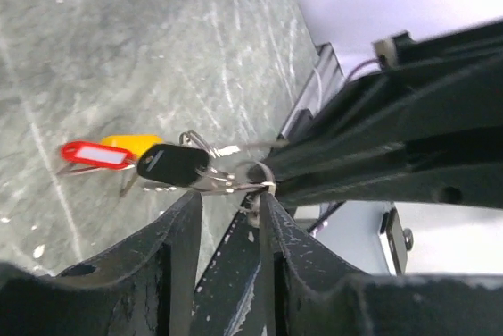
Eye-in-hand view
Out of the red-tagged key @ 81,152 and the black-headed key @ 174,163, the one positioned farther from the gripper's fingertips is the red-tagged key.
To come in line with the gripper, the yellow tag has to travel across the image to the right.
